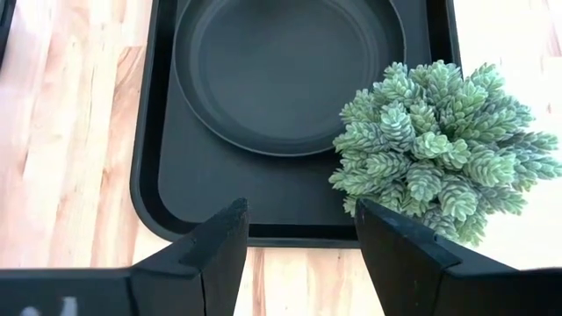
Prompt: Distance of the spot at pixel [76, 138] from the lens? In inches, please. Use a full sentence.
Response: Seen from the camera, the spot at pixel [76, 138] lies at a depth of 13.0 in.

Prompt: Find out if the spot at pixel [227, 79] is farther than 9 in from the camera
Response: Yep

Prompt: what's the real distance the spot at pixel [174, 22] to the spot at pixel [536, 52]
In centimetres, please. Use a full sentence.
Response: A string stretched from the spot at pixel [174, 22] to the spot at pixel [536, 52] would measure 43.9 cm.

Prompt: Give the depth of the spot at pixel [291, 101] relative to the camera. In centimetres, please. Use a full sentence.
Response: From the lens, the spot at pixel [291, 101] is about 32.6 cm away.

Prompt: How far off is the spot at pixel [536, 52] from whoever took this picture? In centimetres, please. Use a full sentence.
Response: From where the picture was taken, the spot at pixel [536, 52] is about 33.7 cm away.

